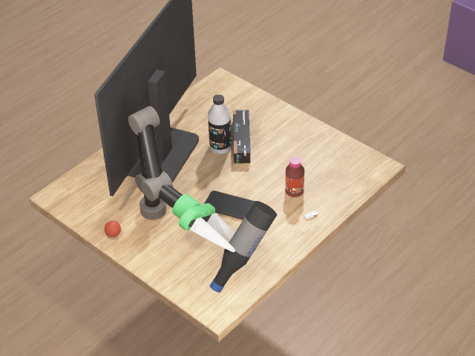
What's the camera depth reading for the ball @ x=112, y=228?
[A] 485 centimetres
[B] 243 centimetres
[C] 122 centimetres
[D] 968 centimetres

[B]

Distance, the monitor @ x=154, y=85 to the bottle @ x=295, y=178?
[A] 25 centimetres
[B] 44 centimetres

[B]

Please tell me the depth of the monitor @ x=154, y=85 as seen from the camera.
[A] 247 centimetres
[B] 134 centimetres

[A]

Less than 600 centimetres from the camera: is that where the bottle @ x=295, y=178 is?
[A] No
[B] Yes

[B]

